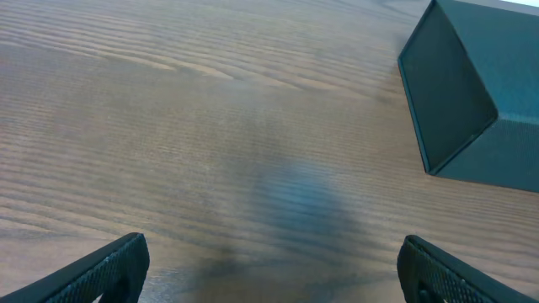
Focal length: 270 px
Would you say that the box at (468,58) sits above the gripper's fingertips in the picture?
Yes
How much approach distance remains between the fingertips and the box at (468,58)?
Approximately 165mm
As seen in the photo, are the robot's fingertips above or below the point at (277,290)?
Above
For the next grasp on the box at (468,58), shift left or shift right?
Right
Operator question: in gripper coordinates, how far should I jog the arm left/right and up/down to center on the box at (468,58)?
Right 164mm, up 43mm
